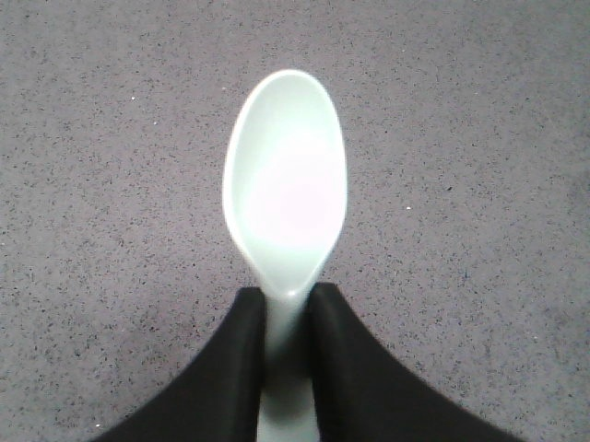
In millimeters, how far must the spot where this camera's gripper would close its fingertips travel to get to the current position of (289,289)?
10

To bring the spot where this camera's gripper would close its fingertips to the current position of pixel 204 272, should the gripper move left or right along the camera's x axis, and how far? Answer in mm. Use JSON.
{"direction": "left", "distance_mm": 71}

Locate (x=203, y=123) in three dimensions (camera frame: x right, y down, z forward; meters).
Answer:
(-0.084, -0.079, 0.468)

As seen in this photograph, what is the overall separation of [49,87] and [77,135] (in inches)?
2.66

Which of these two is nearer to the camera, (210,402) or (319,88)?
(210,402)

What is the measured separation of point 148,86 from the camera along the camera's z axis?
18.87 inches

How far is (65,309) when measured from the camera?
0.367 meters

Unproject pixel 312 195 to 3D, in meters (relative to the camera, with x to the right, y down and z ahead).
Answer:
(0.007, -0.001, 0.118)

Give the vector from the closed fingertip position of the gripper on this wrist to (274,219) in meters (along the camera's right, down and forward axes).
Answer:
(-0.003, -0.025, -0.004)

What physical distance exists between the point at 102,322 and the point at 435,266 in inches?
11.66

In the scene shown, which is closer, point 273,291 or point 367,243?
point 273,291

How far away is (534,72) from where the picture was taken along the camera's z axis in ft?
1.872

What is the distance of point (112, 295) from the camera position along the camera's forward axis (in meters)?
0.377

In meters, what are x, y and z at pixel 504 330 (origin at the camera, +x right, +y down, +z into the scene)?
(0.196, 0.116, 0.411)

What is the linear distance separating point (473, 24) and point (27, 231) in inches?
22.41

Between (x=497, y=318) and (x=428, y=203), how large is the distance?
4.85 inches

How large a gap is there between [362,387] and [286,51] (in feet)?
1.648

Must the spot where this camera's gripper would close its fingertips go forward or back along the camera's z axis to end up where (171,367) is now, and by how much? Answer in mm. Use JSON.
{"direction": "forward", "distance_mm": 238}

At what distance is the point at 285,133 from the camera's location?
0.114 m

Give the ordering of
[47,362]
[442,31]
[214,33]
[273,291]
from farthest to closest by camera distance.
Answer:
[442,31] → [214,33] → [47,362] → [273,291]

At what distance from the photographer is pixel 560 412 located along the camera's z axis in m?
0.384

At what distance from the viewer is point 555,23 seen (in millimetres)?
622

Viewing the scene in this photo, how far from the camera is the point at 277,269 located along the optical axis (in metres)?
0.116

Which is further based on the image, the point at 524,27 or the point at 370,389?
the point at 524,27

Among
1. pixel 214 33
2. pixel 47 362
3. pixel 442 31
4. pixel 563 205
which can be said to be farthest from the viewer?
pixel 442 31

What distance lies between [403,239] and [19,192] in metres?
0.353

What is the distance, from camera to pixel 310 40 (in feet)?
1.784
